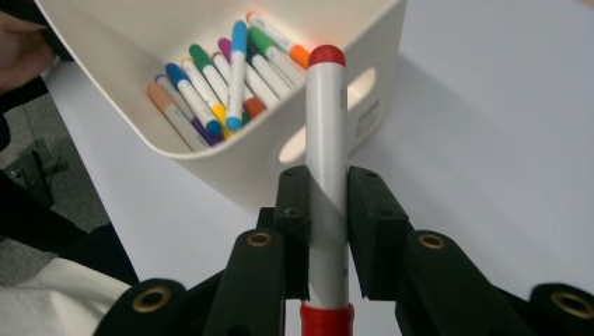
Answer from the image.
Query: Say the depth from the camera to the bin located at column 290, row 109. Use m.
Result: 0.149 meters from the camera.
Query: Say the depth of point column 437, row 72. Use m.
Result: 0.296 meters from the camera.
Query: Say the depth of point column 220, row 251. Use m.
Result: 0.268 meters from the camera.
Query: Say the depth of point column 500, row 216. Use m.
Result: 0.238 meters from the camera.
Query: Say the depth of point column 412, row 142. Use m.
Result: 0.274 meters from the camera.
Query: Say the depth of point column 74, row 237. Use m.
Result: 0.535 meters from the camera.
